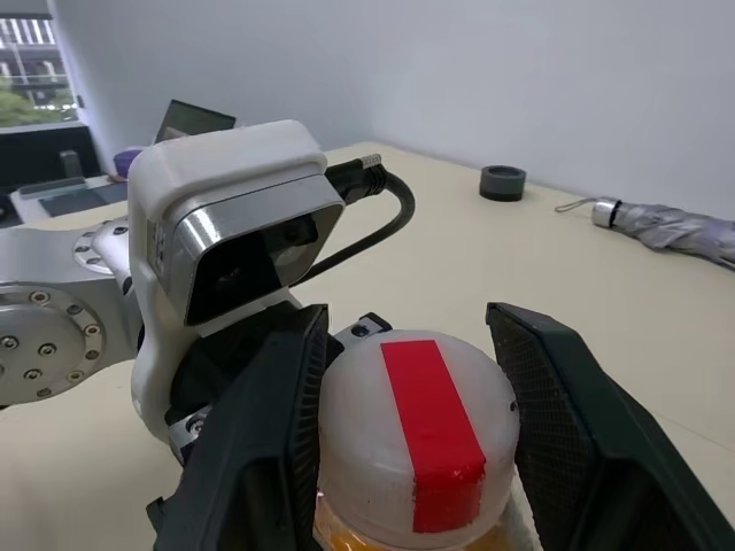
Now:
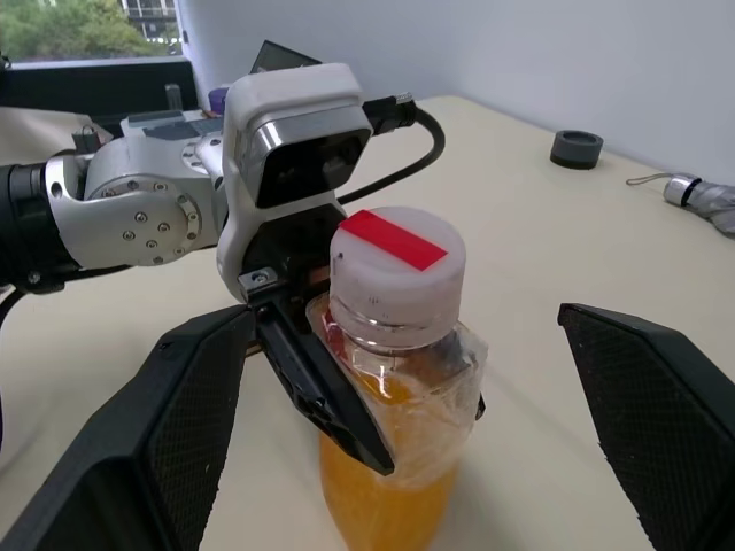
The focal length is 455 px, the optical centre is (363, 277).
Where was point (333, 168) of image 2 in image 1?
[291, 259]
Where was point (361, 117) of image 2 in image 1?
[327, 190]
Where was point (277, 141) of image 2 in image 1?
[214, 236]
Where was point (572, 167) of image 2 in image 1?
[501, 200]
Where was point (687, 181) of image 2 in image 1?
[611, 204]
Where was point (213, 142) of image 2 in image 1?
[117, 231]
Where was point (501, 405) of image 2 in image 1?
hidden
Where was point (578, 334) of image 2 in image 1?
on the gripper
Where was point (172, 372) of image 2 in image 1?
on the gripper
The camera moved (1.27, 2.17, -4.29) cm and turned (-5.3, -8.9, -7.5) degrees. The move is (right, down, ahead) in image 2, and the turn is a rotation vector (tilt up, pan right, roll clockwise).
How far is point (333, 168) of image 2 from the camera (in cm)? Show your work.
Same point in image 1: (291, 259)
Lens distortion: small
With the camera's turn undone = (291, 259) rotated by (5.3, 8.9, 7.5) degrees = (368, 212)
Shift in y = 212 - 168 = 44 px
Pixels from centre = 212 - 277 = -65 px
Depth = (focal length * move down - pixels from centre * move ahead) / shift = (455 * 2.17 - (-65) * (-4.29)) / 44 = (987.35 - 278.85) / 44 = 708.5 / 44 = 16.1 cm
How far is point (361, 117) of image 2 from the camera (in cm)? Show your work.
Same point in image 1: (327, 190)
Lens distortion: small
With the camera's turn undone = (327, 190) rotated by (5.3, 8.9, 7.5) degrees = (412, 146)
Shift in x = 412 - 361 = 51 px
Pixels from centre = 412 - 363 = 49 px
Depth = (focal length * move right - pixels from centre * move ahead) / shift = (455 * 1.27 - 49 * (-4.29)) / 51 = (577.85 - (-210.21)) / 51 = 788.06 / 51 = 15.5 cm
